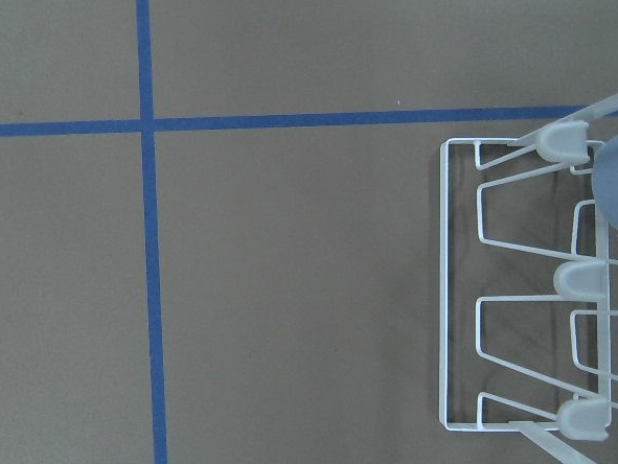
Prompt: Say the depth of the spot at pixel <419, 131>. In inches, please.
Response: 15.7

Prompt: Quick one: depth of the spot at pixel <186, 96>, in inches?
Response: 15.4

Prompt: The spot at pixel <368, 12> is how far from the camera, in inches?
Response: 15.8

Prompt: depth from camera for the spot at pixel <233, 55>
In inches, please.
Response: 15.5

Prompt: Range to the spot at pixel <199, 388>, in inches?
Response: 15.1

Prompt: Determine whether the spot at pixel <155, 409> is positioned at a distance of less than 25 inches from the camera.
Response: Yes

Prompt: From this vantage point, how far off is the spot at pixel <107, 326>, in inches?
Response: 15.0

